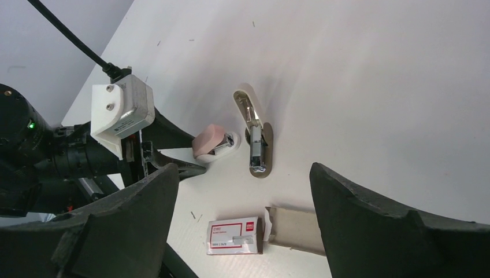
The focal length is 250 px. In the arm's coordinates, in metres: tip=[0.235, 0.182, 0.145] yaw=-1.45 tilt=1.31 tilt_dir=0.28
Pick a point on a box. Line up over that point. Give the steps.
Box: pixel (235, 234)
Where the gripper would land: (314, 196)
Gap right in the picture ≈ -0.088 m
Gap up in the picture ≈ -0.036 m
Picture right, in the arm's axes = (cos(yaw), sin(yaw)) = (cos(-1.45), sin(-1.45)) = (0.121, -0.993)
Picture up, in the arm's axes = (-sin(yaw), cos(yaw)) = (0.993, 0.121)
Move = gap right * picture right + gap up * picture up = -0.088 * (0.121, -0.993) + (-0.036) * (0.993, 0.121) = (-0.046, 0.083) m
Goal = tip + move = (0.235, 0.182) + (-0.046, 0.083) = (0.189, 0.265) m
Distance to move = sqrt((-0.046)^2 + 0.083^2) = 0.095 m
Lined up before the move (within 0.02 m)? 0.095 >= 0.02, so no
